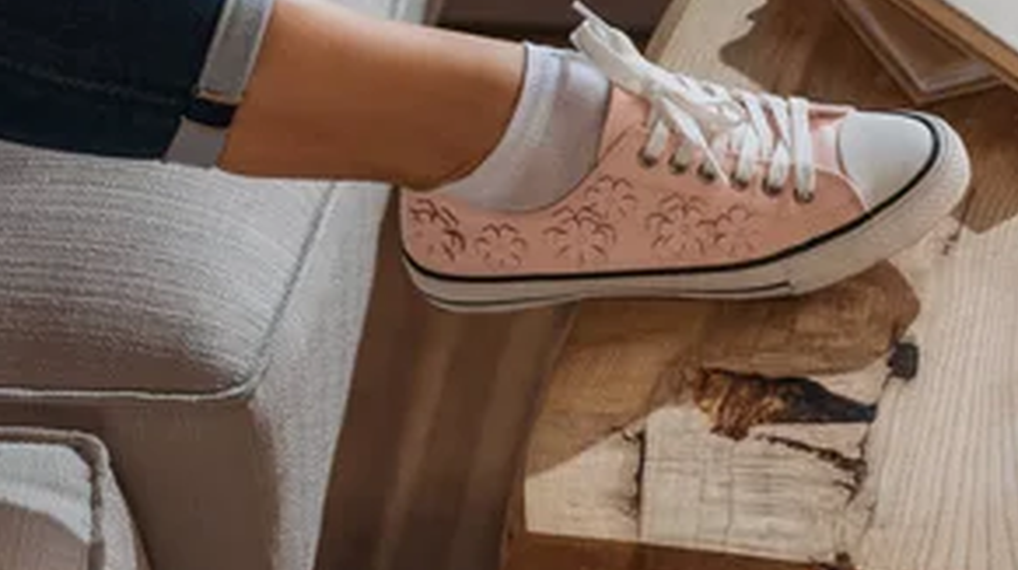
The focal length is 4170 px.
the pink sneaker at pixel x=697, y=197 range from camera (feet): 6
